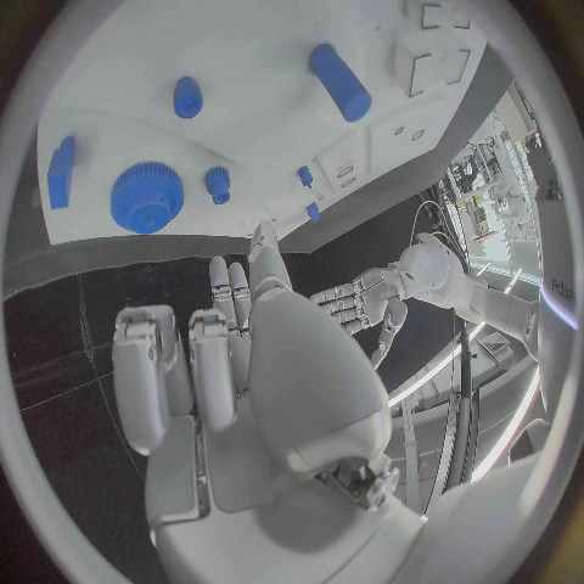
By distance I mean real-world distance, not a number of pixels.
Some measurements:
Q1. How far is it from point (201,224) over to point (222,247)? Use a full sentence.
A1. A straight line from point (201,224) to point (222,247) would be 9.1 cm long.

Q2. For this image, determine the depth of point (212,168). Use a full sentence.
A2. Relative to the camera, point (212,168) sits at a depth of 9.8 cm.

Q3. Does point (222,247) lie farther from the camera than point (321,112)? True or false?
A3. True

Q4. I want the one farther from the camera, point (301,286) or point (201,224). Use a full sentence.
A4. Seen from the camera, of point (301,286) and point (201,224) the further one is point (301,286).

